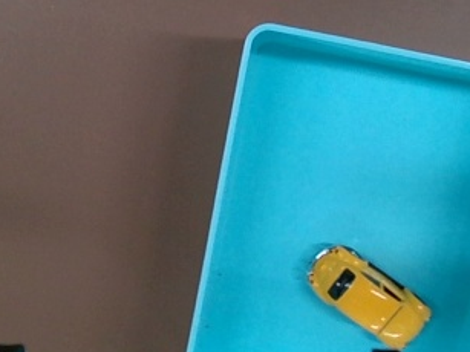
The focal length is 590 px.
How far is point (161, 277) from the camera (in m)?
0.496
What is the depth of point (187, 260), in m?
0.493
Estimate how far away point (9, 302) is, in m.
0.500
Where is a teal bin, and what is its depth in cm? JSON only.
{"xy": [450, 169], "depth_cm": 47.9}
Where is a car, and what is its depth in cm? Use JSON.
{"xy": [346, 282], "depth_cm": 46.4}
